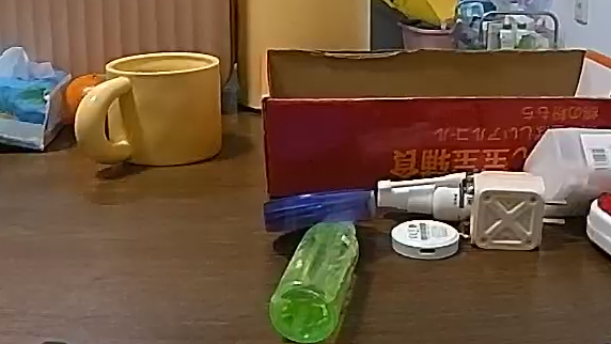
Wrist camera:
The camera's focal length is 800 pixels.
If someone said the yellow mug is to the right of the green bottle located at (308, 306) in this photo, would they be right?
no

If you scatter-plot the objects' pixel coordinates on matplotlib's default y-up axes without inverting them, which of the yellow mug or the green bottle located at (308, 306) is plotted lower?
the yellow mug

If the robot grabbed at the view's centre and missed the yellow mug, on which side of the yellow mug did that attempt land, left or right?
right

If the yellow mug were put where the green bottle located at (308, 306) is and the green bottle located at (308, 306) where the yellow mug is, would the green bottle located at (308, 306) be moving away from the camera?
yes

Assuming they are the same real size, which would fill more of this camera's frame, the yellow mug or the green bottle located at (308, 306)?
the green bottle

